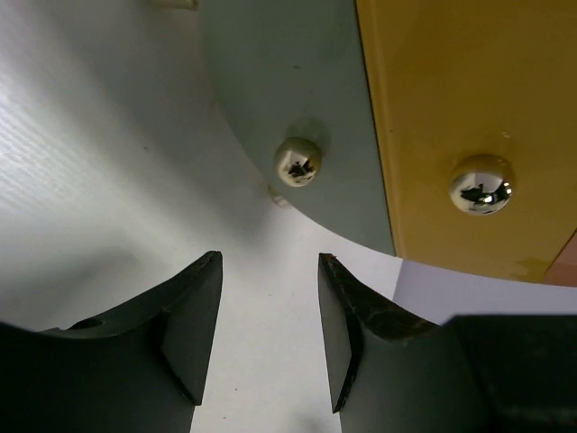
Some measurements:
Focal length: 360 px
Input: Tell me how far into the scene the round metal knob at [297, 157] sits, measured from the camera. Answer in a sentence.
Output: The camera is 0.165 m from the round metal knob at [297, 157].
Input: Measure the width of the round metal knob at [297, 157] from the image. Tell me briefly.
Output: About 0.021 m.
